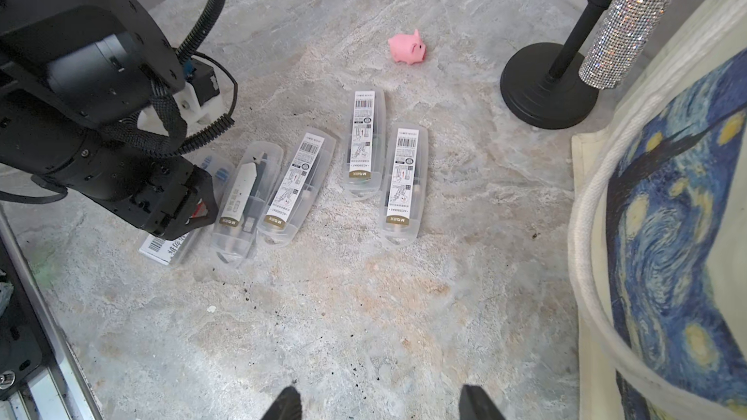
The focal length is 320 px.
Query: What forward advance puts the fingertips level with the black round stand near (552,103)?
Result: 34.0 cm
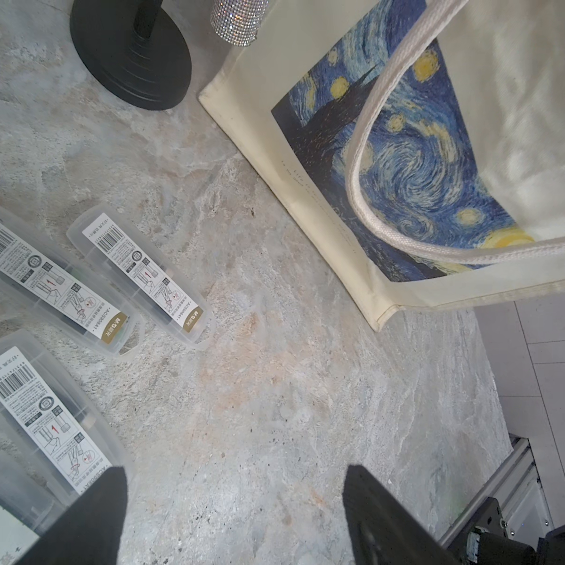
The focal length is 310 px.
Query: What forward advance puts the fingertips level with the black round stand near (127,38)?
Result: 29.4 cm
